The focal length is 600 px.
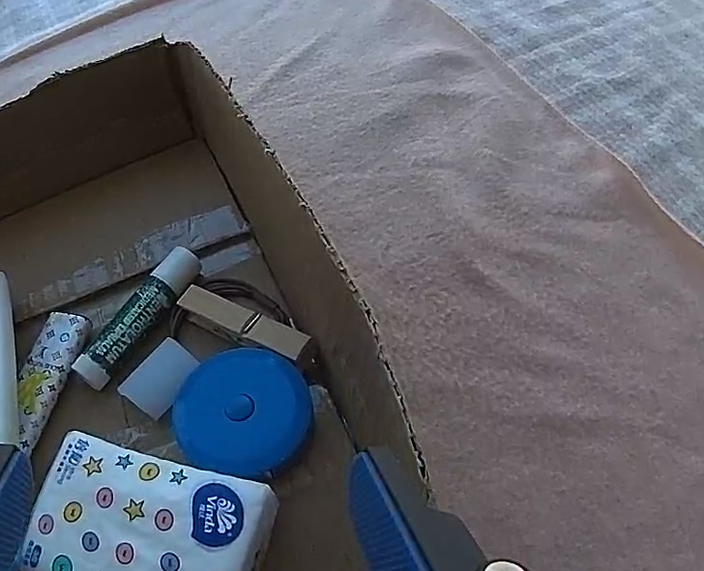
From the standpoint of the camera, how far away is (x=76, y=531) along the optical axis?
0.528 ft

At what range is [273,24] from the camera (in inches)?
14.93

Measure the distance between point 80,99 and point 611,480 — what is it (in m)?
0.292

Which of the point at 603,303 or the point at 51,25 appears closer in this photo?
the point at 603,303

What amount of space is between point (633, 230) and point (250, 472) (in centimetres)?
20.7

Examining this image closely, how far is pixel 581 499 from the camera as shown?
201 mm

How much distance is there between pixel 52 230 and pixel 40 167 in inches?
1.40

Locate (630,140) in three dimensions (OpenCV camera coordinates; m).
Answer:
(0.163, -0.080, 0.307)

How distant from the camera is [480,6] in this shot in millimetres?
389

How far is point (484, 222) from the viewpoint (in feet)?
0.889

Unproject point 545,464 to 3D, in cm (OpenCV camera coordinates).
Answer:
(7.5, 6.4, 20.9)

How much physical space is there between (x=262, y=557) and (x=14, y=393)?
0.109 meters

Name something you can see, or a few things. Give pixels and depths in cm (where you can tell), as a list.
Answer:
- blue round tape measure (244, 407): 20.1 cm
- green lip balm stick (142, 316): 23.0 cm
- clothespin (247, 322): 22.5 cm
- tissue pack (150, 534): 16.1 cm
- cardboard box (320, 229)

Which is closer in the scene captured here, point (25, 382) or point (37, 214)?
point (25, 382)

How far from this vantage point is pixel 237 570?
0.158m

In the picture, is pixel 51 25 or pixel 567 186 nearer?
pixel 567 186

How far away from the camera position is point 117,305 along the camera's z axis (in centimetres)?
24.7

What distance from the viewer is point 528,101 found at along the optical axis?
12.53 inches
